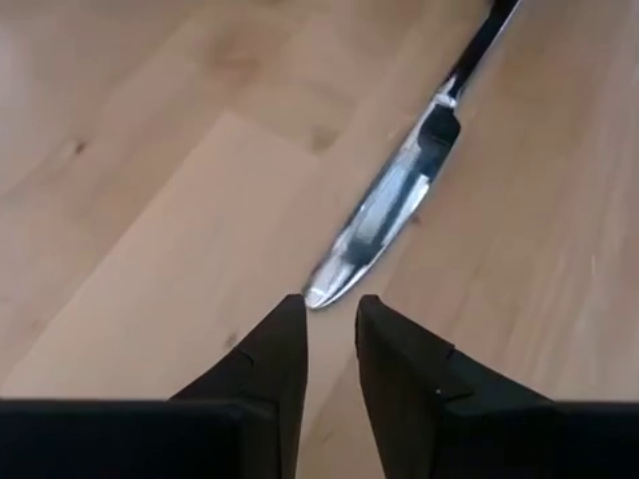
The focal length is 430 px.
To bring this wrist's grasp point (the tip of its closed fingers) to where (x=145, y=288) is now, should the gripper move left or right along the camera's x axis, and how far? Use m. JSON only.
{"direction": "left", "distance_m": 0.066}

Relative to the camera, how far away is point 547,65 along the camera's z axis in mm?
223

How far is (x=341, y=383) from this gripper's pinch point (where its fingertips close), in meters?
0.047

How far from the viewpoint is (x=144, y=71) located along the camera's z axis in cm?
19.1

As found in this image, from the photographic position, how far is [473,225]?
0.179 meters

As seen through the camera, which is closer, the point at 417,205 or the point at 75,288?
the point at 75,288

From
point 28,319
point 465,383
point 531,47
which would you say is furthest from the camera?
point 531,47

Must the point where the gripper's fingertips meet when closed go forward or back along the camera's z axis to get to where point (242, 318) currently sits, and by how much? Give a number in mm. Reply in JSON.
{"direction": "forward", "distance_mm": 41}

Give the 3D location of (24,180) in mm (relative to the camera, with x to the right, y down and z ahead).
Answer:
(-116, -23, 161)

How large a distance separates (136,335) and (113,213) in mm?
49

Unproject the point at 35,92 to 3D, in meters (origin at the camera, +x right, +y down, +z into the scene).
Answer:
(-0.123, -0.064, 0.179)

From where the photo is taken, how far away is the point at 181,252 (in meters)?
0.158

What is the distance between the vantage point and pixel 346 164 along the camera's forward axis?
183mm

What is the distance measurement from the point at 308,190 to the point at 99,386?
0.103 metres

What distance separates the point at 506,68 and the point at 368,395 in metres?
0.189

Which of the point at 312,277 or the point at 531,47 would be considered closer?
the point at 312,277

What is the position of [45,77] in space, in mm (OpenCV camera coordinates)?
(-121, -72, 183)

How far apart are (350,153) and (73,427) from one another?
16.4 cm

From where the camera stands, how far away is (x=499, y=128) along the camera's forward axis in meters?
0.202

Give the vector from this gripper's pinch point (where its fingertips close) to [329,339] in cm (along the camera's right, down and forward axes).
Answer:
(0.0, 1.5, 4.2)

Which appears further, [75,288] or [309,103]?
[309,103]

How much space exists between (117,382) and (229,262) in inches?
2.16

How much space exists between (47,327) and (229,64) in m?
0.136

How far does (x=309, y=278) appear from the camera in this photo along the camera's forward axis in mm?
160

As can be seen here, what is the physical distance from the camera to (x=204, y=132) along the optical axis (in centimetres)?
18.1

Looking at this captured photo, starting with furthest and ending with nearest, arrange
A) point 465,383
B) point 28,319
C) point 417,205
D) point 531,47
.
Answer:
point 531,47 > point 417,205 > point 28,319 > point 465,383

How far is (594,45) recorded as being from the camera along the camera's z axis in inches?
9.18
